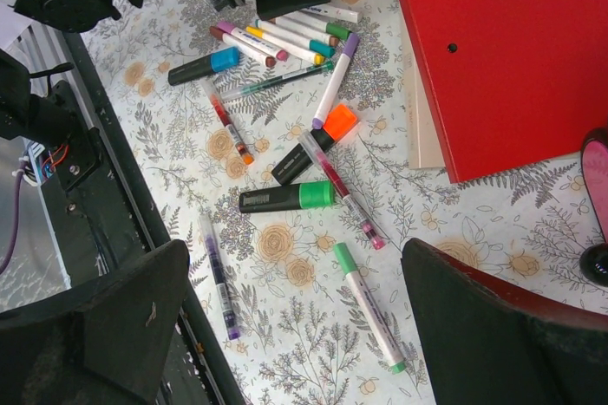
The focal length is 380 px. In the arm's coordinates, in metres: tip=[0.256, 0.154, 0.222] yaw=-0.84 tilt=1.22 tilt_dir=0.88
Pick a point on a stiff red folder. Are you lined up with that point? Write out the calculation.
Stiff red folder: at (532, 54)
Going straight down, the gripper lands at: (386, 289)
Offset right in the image ~ 0.138 m
Offset up in the image ~ 0.177 m
Image right, in the arm's axes = (cos(yaw), sin(yaw)) = (cos(-0.84), sin(-0.84)) = (0.667, -0.745)
Image up, in the arm's axes = (-sin(yaw), cos(yaw)) = (0.745, 0.667)
Move = offset right * image right + offset up * image up = 0.138 * (0.667, -0.745) + 0.177 * (0.745, 0.667) = (0.224, 0.015) m
Target = tip + move = (0.256, 0.154) + (0.224, 0.015) = (0.480, 0.169) m
Distance to move = sqrt(0.224**2 + 0.015**2) = 0.225 m
Lined up (within 0.02 m)? 0.225 >= 0.02, so no
